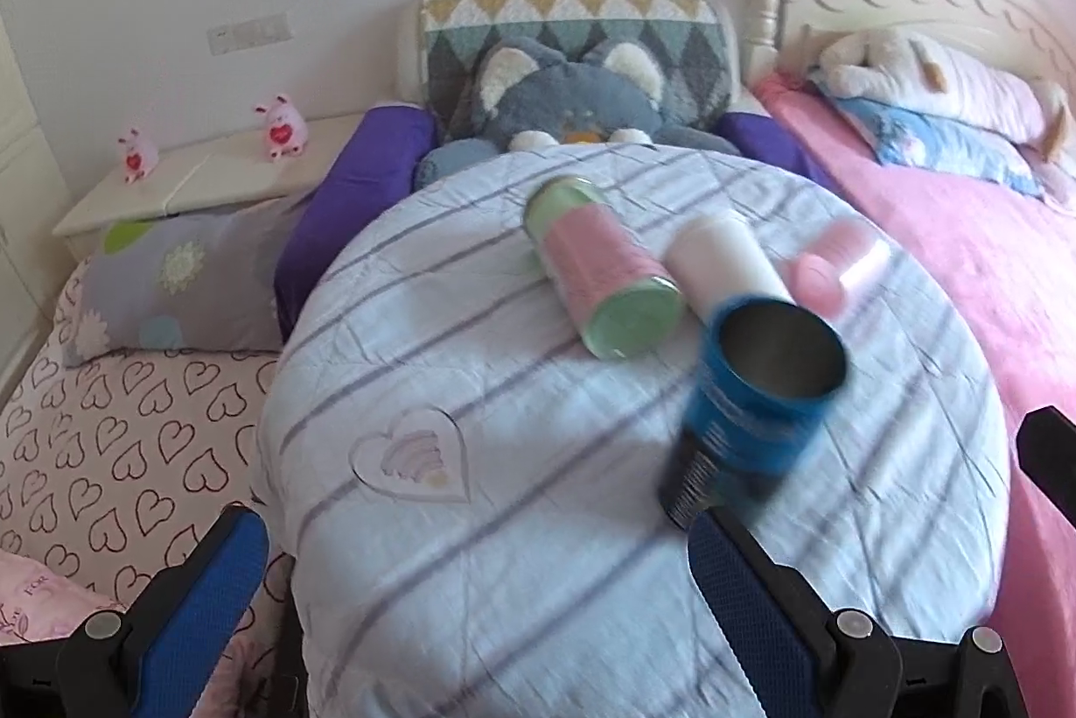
The green-and-pink canister has a width of 61 mm.
Out of the striped quilt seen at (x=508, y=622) and the green-and-pink canister, the one further from the camera is the green-and-pink canister.
